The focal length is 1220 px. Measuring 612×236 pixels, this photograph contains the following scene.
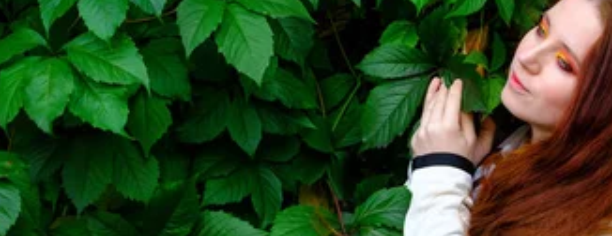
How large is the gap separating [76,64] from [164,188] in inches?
10.4

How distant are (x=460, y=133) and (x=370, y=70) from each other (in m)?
0.18

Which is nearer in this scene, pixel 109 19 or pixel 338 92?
pixel 109 19

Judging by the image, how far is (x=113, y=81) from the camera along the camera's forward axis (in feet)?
5.81

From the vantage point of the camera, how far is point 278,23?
77.7 inches

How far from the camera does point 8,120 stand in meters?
1.78

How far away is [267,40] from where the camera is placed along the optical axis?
5.80 feet

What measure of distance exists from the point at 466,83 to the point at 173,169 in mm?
495

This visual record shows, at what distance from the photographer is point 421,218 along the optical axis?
1828 millimetres

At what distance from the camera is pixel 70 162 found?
1.93 metres

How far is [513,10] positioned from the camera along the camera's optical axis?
199 cm

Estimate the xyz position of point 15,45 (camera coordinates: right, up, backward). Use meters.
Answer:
(-0.42, 0.11, -1.83)

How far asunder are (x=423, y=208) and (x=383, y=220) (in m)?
0.08

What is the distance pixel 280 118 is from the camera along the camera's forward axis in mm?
1997

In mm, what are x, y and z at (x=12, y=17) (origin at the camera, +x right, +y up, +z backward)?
(-465, 159, -1978)

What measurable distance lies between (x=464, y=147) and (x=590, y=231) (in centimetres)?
25

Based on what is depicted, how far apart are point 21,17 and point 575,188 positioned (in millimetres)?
906

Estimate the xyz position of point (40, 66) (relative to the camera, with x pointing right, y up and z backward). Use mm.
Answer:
(-379, 74, -1780)

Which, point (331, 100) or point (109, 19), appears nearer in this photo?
point (109, 19)

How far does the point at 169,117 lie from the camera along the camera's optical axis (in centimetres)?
188
